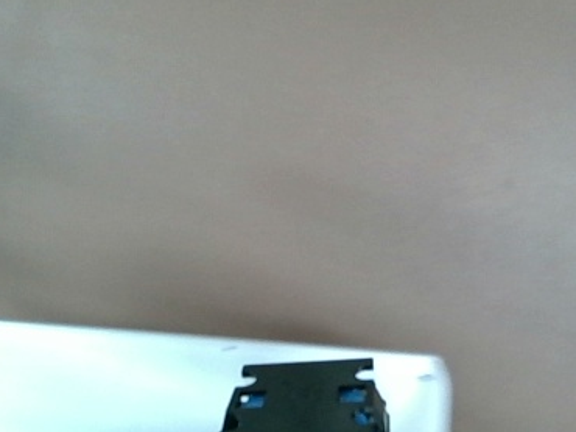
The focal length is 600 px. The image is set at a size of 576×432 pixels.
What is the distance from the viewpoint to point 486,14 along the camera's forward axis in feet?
1.50

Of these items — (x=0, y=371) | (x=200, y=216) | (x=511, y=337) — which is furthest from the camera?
(x=200, y=216)

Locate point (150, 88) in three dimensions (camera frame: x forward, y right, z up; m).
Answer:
(0.525, -0.112, 0.105)

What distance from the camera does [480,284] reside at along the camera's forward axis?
17.55 inches

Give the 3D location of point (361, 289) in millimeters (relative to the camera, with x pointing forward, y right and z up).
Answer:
(469, 59, -58)

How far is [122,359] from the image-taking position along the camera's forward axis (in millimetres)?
306

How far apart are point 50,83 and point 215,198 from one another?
0.18 meters

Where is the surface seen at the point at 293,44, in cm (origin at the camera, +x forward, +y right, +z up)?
(49.5, 0.6, 13.6)

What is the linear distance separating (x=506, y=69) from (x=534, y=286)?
16.6cm

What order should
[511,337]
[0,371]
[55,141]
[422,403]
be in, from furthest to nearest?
[55,141]
[511,337]
[0,371]
[422,403]

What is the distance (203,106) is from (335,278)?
0.18 m

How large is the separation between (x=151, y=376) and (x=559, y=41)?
1.216 ft

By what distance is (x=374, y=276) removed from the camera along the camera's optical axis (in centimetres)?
46.7

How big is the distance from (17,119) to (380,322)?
0.36 meters

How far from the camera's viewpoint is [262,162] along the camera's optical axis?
0.50 meters

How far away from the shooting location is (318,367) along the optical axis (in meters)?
0.15

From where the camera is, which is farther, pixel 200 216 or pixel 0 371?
pixel 200 216

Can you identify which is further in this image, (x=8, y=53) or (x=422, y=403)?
(x=8, y=53)

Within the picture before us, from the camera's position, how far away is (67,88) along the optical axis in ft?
1.79

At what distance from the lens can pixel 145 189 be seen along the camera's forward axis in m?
0.52

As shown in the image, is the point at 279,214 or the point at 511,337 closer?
the point at 511,337

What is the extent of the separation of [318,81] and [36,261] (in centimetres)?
28.6

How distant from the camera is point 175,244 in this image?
20.14 inches
